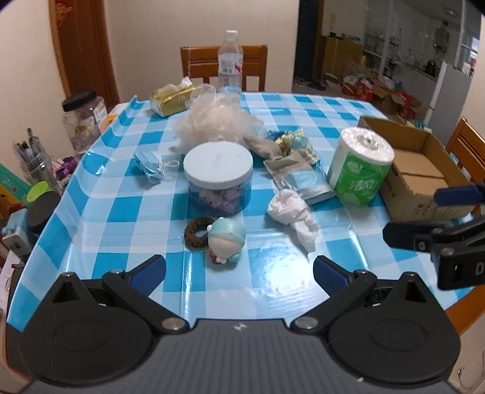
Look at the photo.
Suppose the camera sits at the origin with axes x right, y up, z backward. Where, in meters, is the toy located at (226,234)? -0.016, -0.037, -0.265
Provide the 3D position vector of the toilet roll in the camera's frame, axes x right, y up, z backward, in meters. 0.182, 0.066, -0.295
